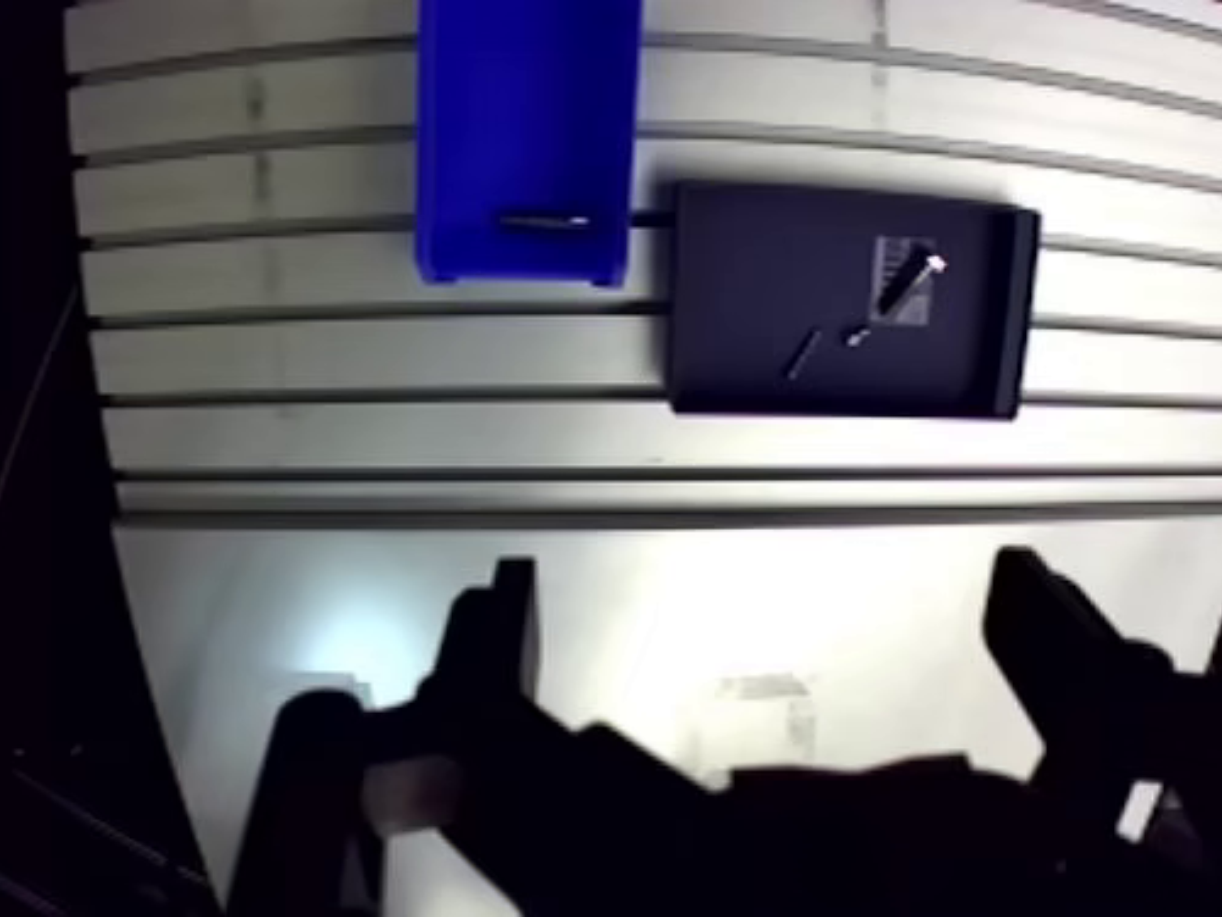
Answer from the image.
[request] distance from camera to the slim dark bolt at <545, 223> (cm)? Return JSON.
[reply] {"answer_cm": 49.0}
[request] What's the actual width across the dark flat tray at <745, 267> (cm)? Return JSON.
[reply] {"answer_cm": 12.9}
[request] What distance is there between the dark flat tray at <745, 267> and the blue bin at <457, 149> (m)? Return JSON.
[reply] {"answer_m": 0.170}
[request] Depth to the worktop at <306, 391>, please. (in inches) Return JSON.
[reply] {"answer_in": 21.0}
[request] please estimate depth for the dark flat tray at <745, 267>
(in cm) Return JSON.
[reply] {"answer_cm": 50.7}
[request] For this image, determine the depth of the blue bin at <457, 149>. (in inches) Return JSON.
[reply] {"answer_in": 18.7}
